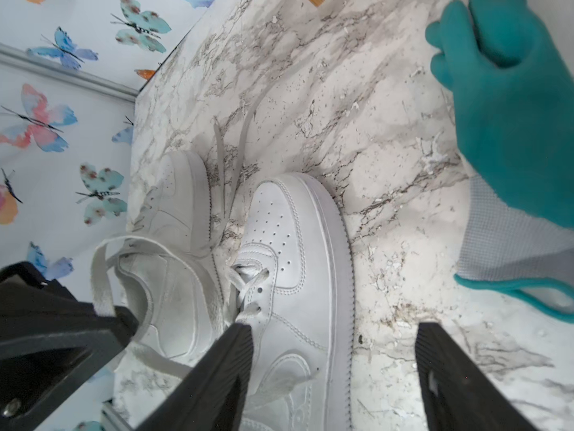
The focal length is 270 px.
> Measuring how far the white sneaker near (291,276) is from the teal glove near (533,142), with the tape's end hooked on the white sneaker near (291,276), which way does the tape run across the photo: left or right?
a. right
b. left
a
> Does nudging the shoe near (164,263) toward the left edge of the picture mean closing in on the white sneaker near (291,276) sideways?
a. yes
b. no
b
> Would the teal glove near (533,142) get closer to the centre if the camera's view shifted left?
a. no
b. yes
a
